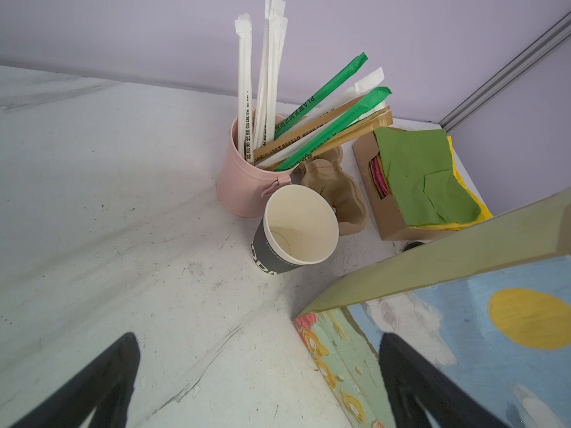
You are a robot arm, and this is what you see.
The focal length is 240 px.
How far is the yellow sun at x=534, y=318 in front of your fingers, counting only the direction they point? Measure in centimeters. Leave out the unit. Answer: 1.6
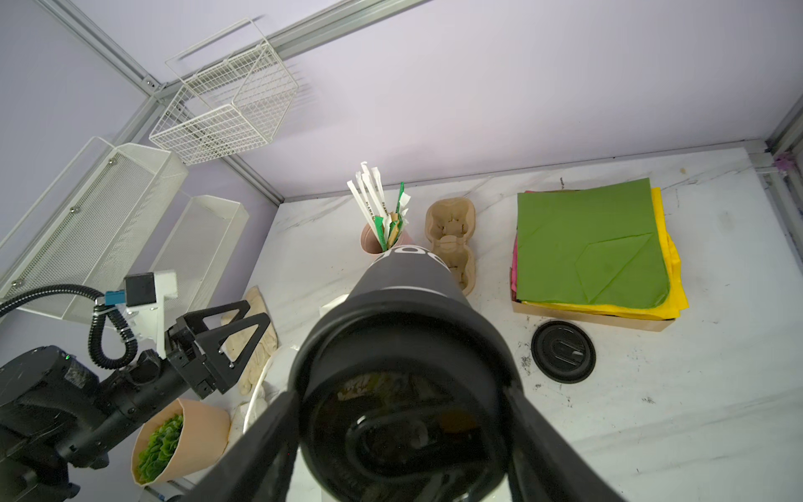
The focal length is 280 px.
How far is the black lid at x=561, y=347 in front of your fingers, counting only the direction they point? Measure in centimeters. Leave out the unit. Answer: 26.3
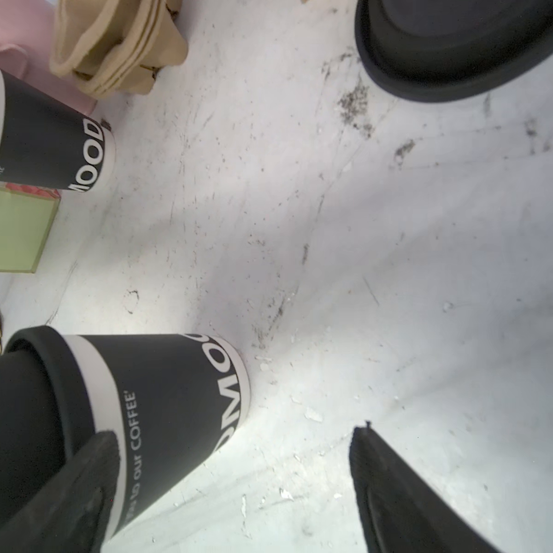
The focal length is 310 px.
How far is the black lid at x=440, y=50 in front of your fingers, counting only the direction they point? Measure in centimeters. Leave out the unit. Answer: 8.1
